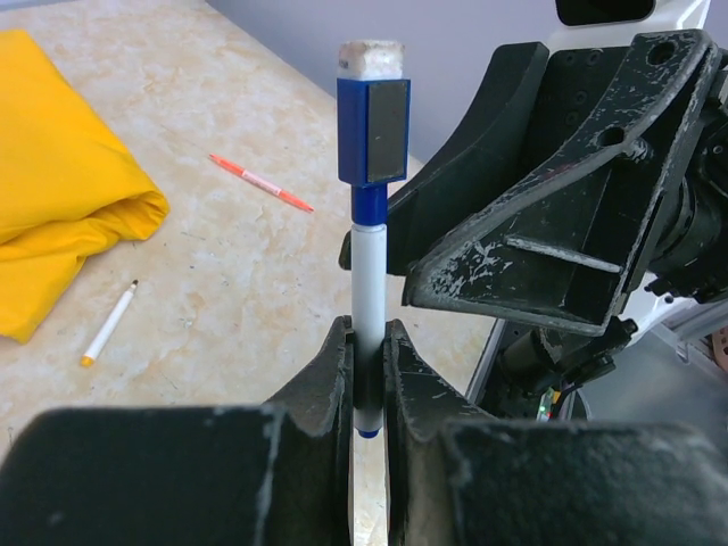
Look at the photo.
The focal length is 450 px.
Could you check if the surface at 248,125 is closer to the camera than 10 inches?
No

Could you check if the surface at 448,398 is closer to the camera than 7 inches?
Yes

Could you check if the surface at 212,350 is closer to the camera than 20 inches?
Yes

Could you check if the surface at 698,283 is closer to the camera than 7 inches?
No

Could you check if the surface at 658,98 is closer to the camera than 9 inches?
Yes

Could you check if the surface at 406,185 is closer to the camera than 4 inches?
No

